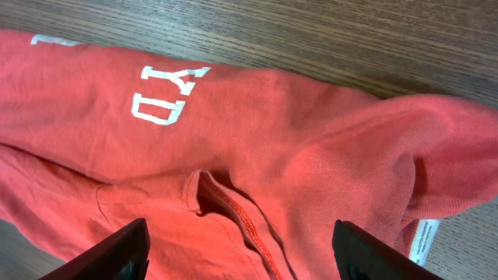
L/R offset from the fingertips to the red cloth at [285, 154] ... 21 millimetres right
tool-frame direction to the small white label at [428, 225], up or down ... down
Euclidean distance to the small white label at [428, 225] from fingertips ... 116 millimetres
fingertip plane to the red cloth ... 51 millimetres
